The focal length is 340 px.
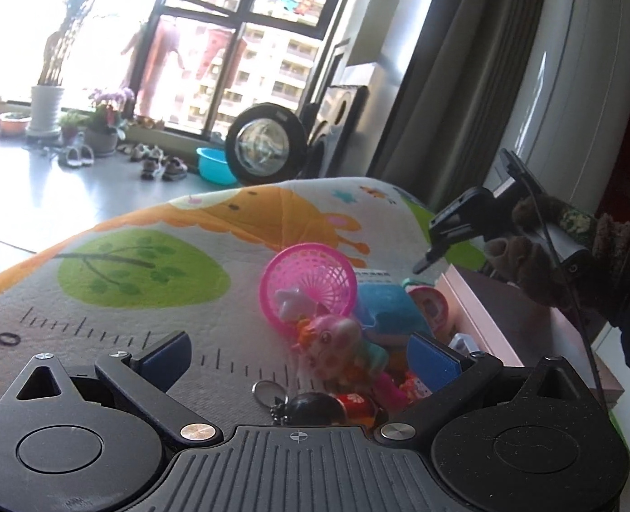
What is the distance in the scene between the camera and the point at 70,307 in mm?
201

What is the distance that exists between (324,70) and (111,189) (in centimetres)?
166.0

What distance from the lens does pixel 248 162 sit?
1.843 meters

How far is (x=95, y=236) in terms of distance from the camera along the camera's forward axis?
0.987 feet

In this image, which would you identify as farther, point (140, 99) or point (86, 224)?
point (140, 99)

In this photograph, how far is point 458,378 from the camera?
0.084 meters

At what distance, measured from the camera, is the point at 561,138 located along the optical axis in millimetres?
611

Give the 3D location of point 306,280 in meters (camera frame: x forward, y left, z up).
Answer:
(0.291, 0.007, -0.021)

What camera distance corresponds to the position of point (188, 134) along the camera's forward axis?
7.752 ft

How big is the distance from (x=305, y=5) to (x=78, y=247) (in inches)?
101.60

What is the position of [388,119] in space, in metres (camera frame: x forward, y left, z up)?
(0.904, -0.213, 0.392)

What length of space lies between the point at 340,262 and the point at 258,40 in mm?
2519

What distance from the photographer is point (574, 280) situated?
0.702 ft

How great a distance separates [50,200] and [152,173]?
2.459ft

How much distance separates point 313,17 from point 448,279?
2.499 metres

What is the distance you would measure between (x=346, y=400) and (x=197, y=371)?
0.098m

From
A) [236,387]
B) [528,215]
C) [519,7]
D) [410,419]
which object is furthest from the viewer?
[519,7]

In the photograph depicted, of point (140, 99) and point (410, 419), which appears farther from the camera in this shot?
point (140, 99)

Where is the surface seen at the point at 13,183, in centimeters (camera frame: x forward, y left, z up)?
(123.4, 159.1, 38.1)

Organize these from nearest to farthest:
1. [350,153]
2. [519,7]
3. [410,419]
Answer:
[410,419] → [519,7] → [350,153]

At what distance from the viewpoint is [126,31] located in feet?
6.220

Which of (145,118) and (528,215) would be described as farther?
(145,118)

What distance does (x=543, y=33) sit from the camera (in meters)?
0.611
